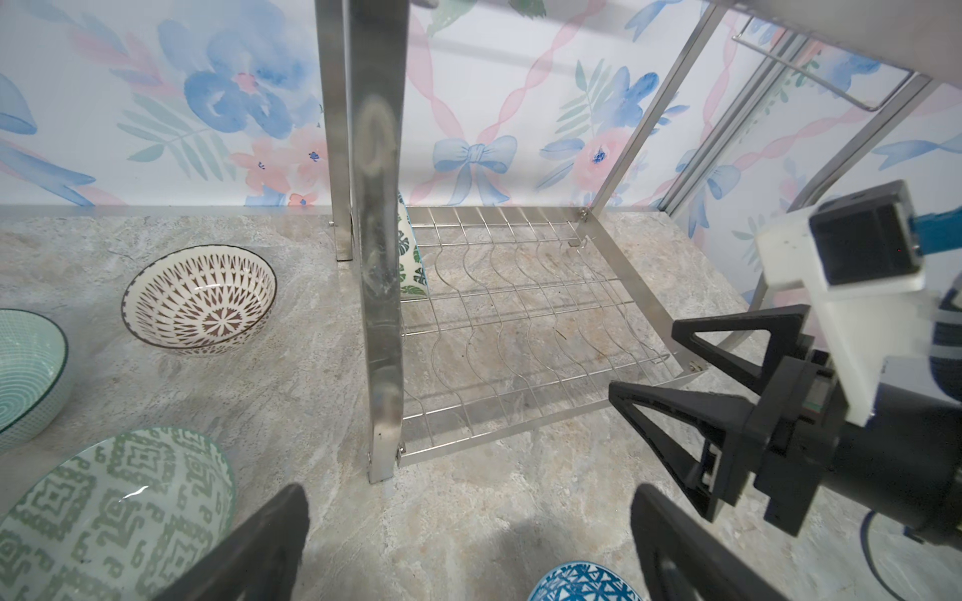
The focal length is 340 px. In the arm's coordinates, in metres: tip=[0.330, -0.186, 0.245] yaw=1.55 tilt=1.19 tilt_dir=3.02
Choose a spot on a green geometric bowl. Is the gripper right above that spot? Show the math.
Green geometric bowl: pixel (122, 518)
Spot straight below the gripper: (401, 580)
Gap right in the picture ≈ -0.202 m
Gap up in the picture ≈ 0.032 m
Picture right, in the arm's axes = (cos(yaw), sin(yaw)) = (cos(1.55), sin(1.55)) = (0.021, 1.000)
Picture up, in the arm's axes = (-sin(yaw), cos(yaw)) = (-1.000, 0.021)
Move = gap right × picture right + gap up × picture up = -0.202 × (0.021, 1.000) + 0.032 × (-1.000, 0.021) = (-0.036, -0.201) m
Goal = tip + move = (0.330, -0.186) + (-0.036, -0.201) = (0.294, -0.387) m
Distance to move = √((-0.036)² + (-0.201)²) = 0.204 m
Lined up (within 0.02 m)? 0.204 ≥ 0.02, so no
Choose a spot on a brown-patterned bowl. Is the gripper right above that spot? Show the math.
Brown-patterned bowl: pixel (198, 299)
Spot straight below the gripper: (401, 580)
Gap right in the picture ≈ -0.231 m
Gap up in the picture ≈ 0.211 m
Picture right, in the arm's axes = (cos(yaw), sin(yaw)) = (cos(1.55), sin(1.55)) = (0.021, 1.000)
Picture up, in the arm's axes = (-sin(yaw), cos(yaw)) = (-1.000, 0.021)
Move = gap right × picture right + gap up × picture up = -0.231 × (0.021, 1.000) + 0.211 × (-1.000, 0.021) = (-0.216, -0.227) m
Goal = tip + move = (0.330, -0.186) + (-0.216, -0.227) = (0.114, -0.413) m
Distance to move = √((-0.216)² + (-0.227)²) = 0.313 m
Lined up (within 0.02 m)? 0.313 ≥ 0.02, so no
